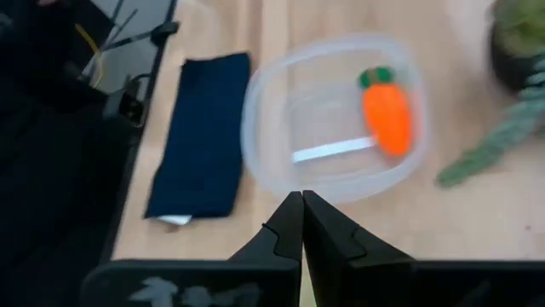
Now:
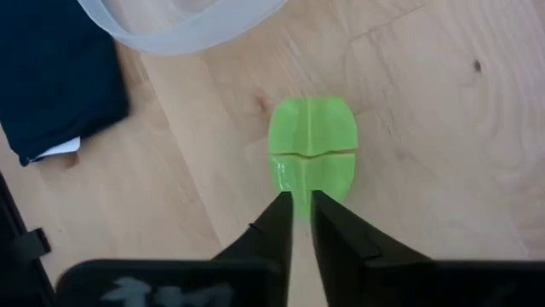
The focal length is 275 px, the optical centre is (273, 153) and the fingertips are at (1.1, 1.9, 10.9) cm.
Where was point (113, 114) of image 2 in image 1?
[219, 211]
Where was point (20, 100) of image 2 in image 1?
[171, 178]
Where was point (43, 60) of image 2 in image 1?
[197, 162]
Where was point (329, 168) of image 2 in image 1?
out of view
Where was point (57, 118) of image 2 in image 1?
[185, 199]
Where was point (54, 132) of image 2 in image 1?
[180, 207]
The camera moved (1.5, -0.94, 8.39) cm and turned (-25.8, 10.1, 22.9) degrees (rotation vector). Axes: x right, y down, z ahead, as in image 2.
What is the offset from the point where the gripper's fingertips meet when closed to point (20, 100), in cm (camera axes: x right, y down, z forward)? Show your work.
Same point in image 1: (171, 178)
Lens distortion: small
Without the rotation = (171, 178) rotated by (25.8, -10.1, -22.9) degrees = (102, 104)
Shift in x = 102 - 20 = 82 px
Pixels from centre = 102 - 273 = -171 px
Depth = (focal length * move right - pixels from centre * move ahead) / shift = (275 * 1.5 - (-171) * 8.39) / 82 = (412.5 - (-1434.69)) / 82 = 1847.19 / 82 = 22.5 cm
Right of the camera ~ -21.1 cm
Down from the camera ~ -4.4 cm
Offset = (right, down, depth) - fingertips = (-21.1, -4.4, 22.5) - (1.1, 1.9, 10.9) = (-22.2, -6.3, 11.6) cm
If I closed now, would that point be between the fingertips? no
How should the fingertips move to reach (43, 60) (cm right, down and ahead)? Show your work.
Same point in image 1: (197, 162)
Lens distortion: small
Without the rotation = (197, 162) rotated by (25.8, -10.1, -22.9) degrees = (119, 76)
Shift in x = 119 - 43 = 76 px
Pixels from centre = 119 - 273 = -154 px
Depth = (focal length * move right - pixels from centre * move ahead) / shift = (275 * 1.5 - (-154) * 8.39) / 76 = (412.5 - (-1292.06)) / 76 = 1704.56 / 76 = 22.4 cm
Right of the camera ~ -19.1 cm
Down from the camera ~ -7.7 cm
Offset = (right, down, depth) - fingertips = (-19.1, -7.7, 22.4) - (1.1, 1.9, 10.9) = (-20.2, -9.6, 11.5) cm
If I closed now, would that point be between the fingertips? no
